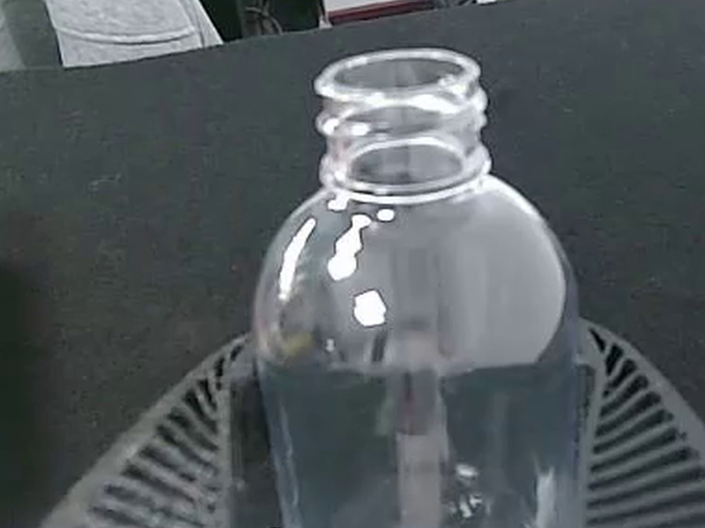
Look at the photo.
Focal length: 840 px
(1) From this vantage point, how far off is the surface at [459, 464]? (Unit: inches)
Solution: About 4.2 in from the camera.
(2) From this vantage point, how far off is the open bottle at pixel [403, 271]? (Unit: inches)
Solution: About 4.1 in from the camera.
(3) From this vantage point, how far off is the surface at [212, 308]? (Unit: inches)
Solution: About 12.5 in from the camera.
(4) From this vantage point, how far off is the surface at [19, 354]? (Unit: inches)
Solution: About 12.4 in from the camera.
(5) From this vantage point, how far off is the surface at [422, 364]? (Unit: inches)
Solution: About 4.0 in from the camera.
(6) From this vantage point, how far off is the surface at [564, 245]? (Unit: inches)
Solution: About 12.3 in from the camera.
